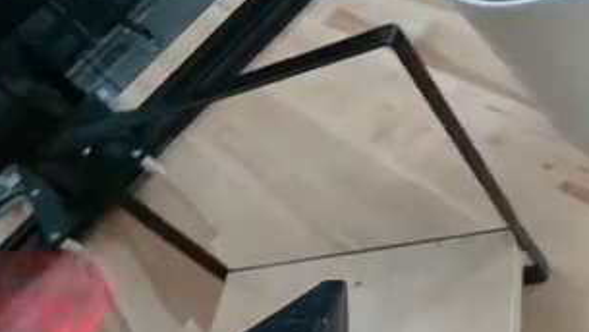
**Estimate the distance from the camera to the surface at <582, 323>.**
295 millimeters

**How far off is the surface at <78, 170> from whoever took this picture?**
651 millimeters

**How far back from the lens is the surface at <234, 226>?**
524 millimeters

